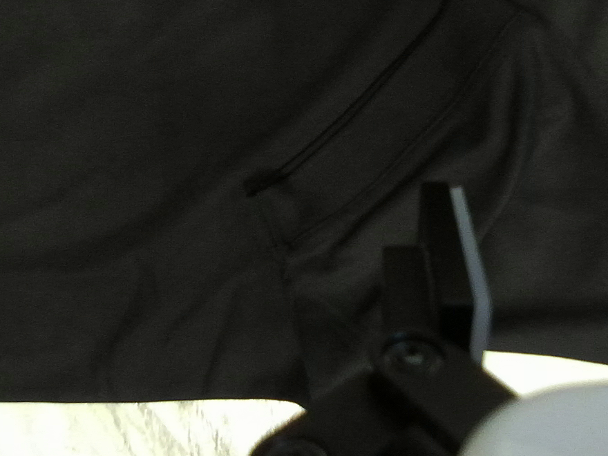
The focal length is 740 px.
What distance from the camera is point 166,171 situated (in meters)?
0.39

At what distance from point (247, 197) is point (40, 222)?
13.2 centimetres

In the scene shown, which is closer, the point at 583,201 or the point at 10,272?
the point at 583,201

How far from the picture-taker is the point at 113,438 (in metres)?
0.43

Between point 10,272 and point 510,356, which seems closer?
point 510,356

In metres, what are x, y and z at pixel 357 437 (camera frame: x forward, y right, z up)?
(0.097, 0.007, -0.027)

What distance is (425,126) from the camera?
327 mm

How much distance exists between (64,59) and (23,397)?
0.644 ft

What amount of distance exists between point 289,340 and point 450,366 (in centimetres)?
27.0

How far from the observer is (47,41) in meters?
0.40

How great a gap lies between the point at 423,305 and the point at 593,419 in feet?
0.15

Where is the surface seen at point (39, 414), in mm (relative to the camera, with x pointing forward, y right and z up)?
(447, -153, -108)

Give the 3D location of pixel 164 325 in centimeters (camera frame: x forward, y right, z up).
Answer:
(39.9, -7.3, -5.1)

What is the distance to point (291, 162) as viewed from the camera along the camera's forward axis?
35.5 centimetres

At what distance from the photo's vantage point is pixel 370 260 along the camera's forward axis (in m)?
0.34

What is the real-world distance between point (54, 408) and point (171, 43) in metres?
0.22

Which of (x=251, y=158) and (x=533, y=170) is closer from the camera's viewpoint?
(x=533, y=170)

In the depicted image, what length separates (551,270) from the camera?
12.32 inches

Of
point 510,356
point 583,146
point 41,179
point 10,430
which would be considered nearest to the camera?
point 583,146

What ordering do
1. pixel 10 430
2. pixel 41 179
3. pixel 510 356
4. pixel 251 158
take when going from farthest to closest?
1. pixel 10 430
2. pixel 41 179
3. pixel 251 158
4. pixel 510 356

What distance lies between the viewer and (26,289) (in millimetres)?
434

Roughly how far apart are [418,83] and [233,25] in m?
0.10

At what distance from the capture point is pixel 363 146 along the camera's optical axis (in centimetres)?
34.0
